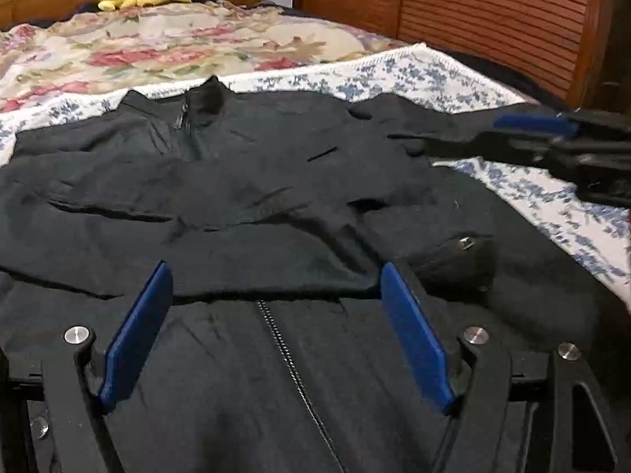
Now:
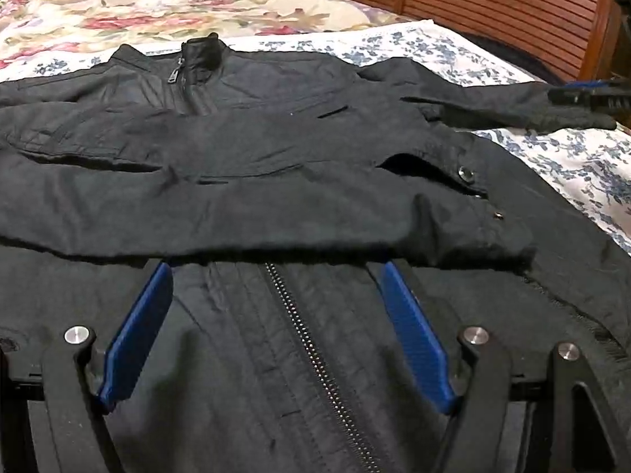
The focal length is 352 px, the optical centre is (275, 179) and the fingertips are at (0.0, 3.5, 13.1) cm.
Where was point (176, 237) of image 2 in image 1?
[187, 280]
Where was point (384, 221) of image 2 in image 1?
[362, 260]
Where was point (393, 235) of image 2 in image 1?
[369, 272]
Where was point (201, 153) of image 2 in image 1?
[205, 201]
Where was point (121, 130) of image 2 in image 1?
[135, 181]
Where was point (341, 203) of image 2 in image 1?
[327, 244]
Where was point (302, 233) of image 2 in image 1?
[291, 274]
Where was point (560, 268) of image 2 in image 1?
[530, 293]
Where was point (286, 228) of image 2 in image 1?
[279, 270]
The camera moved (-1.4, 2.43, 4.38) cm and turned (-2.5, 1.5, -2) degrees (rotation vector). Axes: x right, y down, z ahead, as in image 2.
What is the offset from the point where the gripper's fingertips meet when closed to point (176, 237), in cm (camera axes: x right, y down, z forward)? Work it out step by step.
Match in image 1: (187, 280)
Lens distortion: too large to triangulate
Depth ≈ 18.8 cm
Right of the camera ≈ -5.5 cm
Down from the camera ≈ 3.2 cm
From the fingertips = (right, down, depth) − fingertips = (-5.5, 3.2, 18.8) − (0.0, 3.5, 13.1) = (-5.5, -0.3, 5.7) cm
Between the fingers? no
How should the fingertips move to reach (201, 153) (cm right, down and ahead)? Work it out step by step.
Match in image 1: (205, 201)
Lens distortion: small
With the camera's turn undone = (205, 201) rotated by (2.5, -1.5, 2) degrees = (195, 183)
Shift in y = 183 − 153 = 30 px
Pixels from centre = 183 − 179 = 4 px
Depth = (focal length × move down − pixels from centre × move ahead) / shift = (352 × 2.43 − 4 × 4.38) / 30 = (855.36 − 17.52) / 30 = 837.84 / 30 = 27.9 cm
Right of the camera = (x − centre x) × depth / focal length = (201 − 275) × 27.9 / 352 = -5.9 cm
Down from the camera = (y − centre y) × depth / focal length = (153 − 179) × 27.9 / 352 = -2.1 cm
From the fingertips = (right, down, depth) − fingertips = (-5.9, -2.1, 27.9) − (0.0, 3.5, 13.1) = (-5.9, -5.6, 14.8) cm
Between the fingers? no
